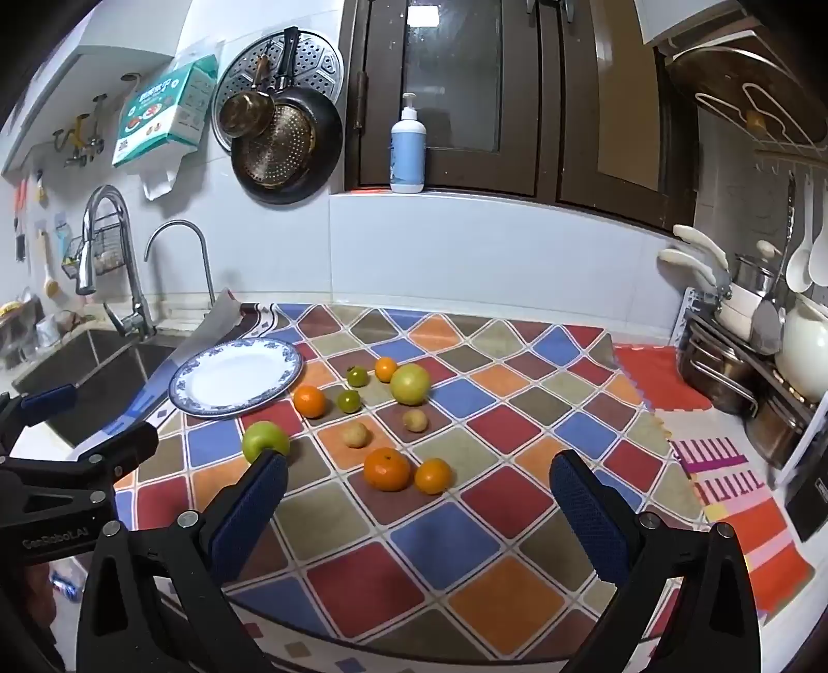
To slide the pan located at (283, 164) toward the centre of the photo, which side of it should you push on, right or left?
Left.
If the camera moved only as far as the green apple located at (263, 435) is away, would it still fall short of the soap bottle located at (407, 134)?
Yes.
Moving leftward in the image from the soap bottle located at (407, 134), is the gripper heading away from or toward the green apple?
Toward.
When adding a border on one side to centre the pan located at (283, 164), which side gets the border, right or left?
Left.
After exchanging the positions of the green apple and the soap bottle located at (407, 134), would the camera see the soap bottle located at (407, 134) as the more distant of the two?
No.
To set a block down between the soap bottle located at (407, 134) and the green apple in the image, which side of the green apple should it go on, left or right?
Right.
